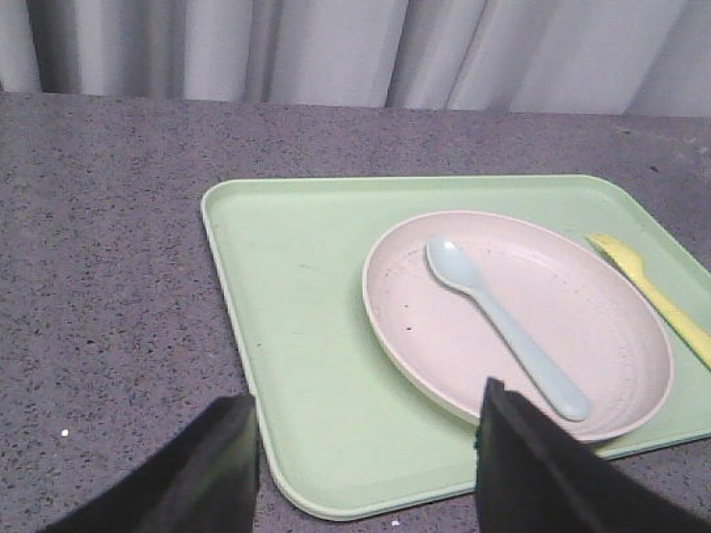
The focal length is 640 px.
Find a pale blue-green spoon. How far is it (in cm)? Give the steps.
Location: (504, 328)
Endpoints: (428, 240), (586, 416)
Size in the image = √((586 - 428)² + (416 - 240)²) = 237 px
True size ≈ 15.9 cm
Depth = focal length · true size / size in the image = 640 · 15.9 / 237 = 42.9 cm
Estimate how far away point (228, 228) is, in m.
0.44
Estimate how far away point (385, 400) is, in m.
0.36
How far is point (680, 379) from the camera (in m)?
0.43
